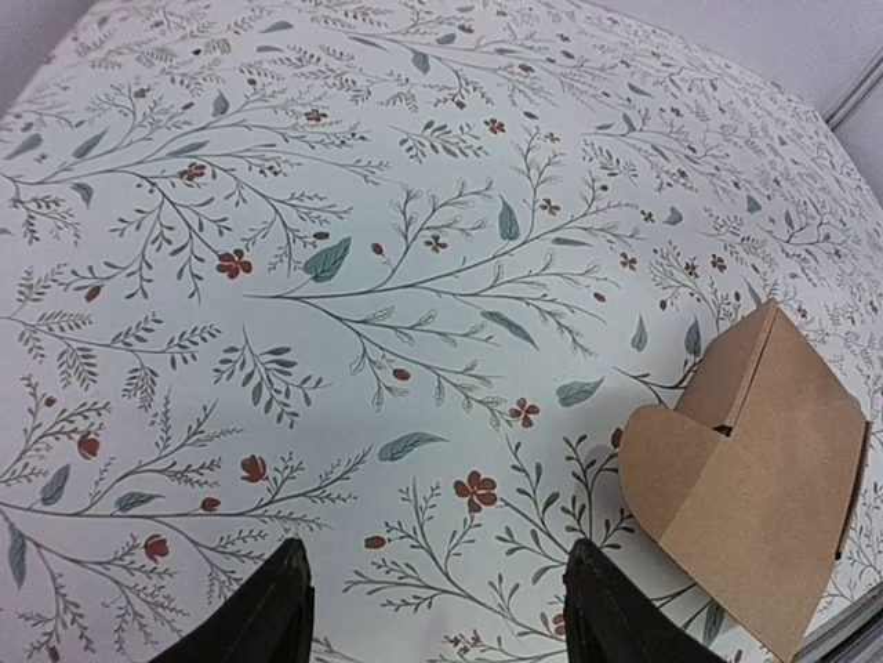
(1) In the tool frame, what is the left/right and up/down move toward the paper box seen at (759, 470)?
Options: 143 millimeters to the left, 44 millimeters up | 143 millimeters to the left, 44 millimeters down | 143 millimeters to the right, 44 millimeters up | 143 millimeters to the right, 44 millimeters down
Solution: 143 millimeters to the right, 44 millimeters down
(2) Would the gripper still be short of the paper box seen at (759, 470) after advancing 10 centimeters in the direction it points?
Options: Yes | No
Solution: No
